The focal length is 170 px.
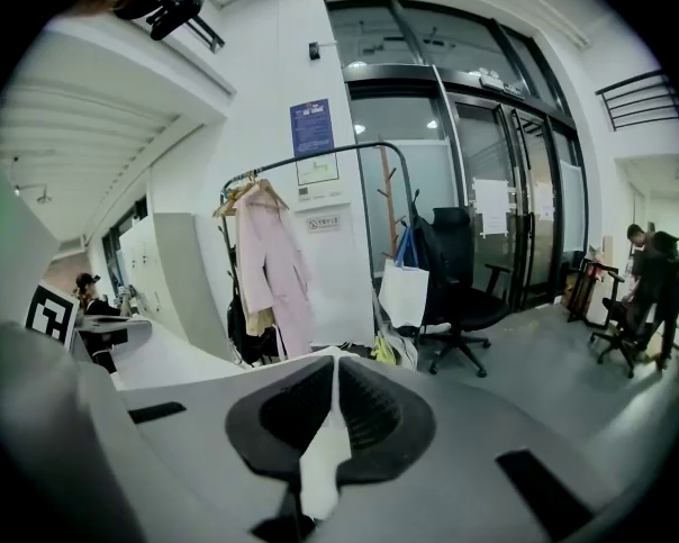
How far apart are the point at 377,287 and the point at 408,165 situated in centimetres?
119.1

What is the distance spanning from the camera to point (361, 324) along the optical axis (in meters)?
1.390

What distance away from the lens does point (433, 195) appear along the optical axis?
1393 mm

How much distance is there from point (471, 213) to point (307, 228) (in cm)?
153.6

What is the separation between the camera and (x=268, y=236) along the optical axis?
30.41 inches

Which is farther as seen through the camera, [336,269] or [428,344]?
[428,344]

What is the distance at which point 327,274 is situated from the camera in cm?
132.9

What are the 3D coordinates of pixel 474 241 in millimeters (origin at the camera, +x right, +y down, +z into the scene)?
(1347, -303, 1426)

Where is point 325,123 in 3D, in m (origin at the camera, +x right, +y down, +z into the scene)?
(-0.098, -1.079, 1.004)

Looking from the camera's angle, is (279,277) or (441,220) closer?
(279,277)

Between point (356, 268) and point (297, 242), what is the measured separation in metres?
0.483

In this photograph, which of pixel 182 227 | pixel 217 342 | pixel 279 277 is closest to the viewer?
pixel 279 277

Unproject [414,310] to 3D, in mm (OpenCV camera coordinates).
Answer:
(334, 175, 715)

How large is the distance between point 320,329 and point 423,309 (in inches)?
38.60

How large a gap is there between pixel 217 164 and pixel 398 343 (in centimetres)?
195.2

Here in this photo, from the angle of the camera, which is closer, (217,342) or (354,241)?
(354,241)

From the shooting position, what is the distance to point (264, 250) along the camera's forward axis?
72.1cm

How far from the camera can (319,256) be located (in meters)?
1.305

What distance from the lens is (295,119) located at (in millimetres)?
1011

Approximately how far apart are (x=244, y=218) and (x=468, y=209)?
1.725 metres

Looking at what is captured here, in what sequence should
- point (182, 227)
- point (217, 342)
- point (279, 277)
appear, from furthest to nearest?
point (217, 342) > point (182, 227) > point (279, 277)

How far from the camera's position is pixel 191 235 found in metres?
1.268

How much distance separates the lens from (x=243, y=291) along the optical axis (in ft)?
2.262
